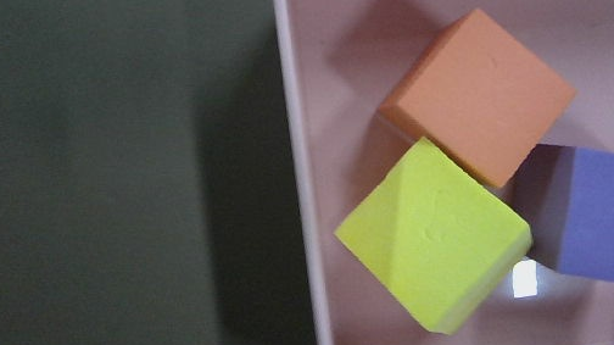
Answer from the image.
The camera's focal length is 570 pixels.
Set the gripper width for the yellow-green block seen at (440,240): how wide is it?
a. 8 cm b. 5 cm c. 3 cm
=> a
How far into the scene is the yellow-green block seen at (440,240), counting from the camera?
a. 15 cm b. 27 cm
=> b
